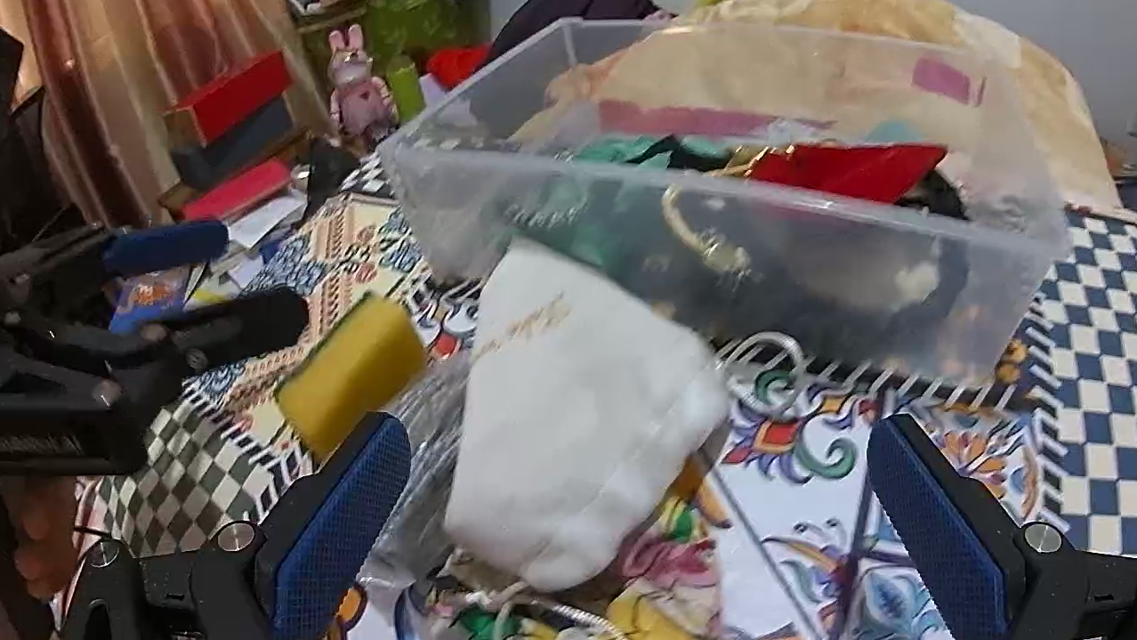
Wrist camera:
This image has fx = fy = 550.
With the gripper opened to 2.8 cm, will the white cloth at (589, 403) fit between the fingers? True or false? false
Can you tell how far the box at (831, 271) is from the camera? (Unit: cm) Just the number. 16.4
